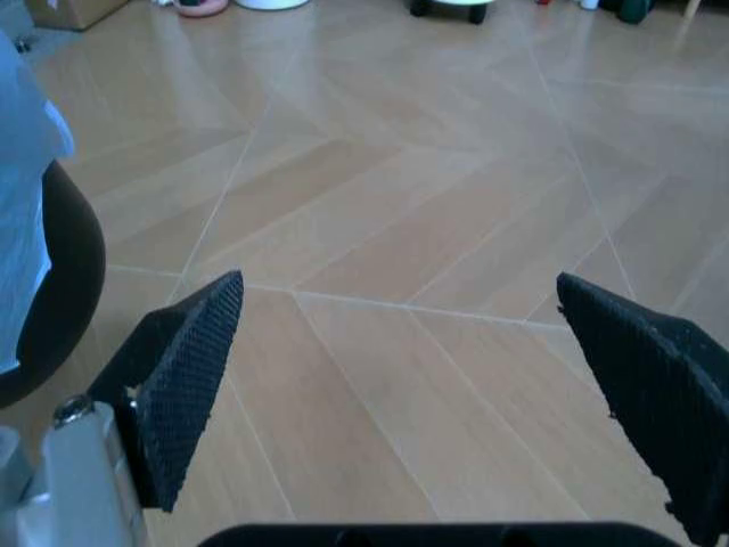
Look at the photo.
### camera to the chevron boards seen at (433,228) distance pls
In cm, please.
74.4

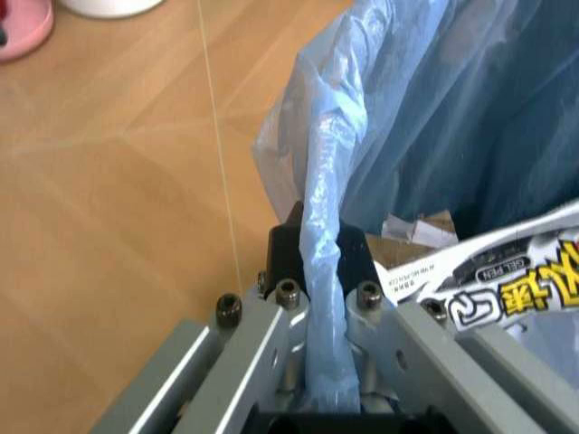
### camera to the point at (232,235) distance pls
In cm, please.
55.0

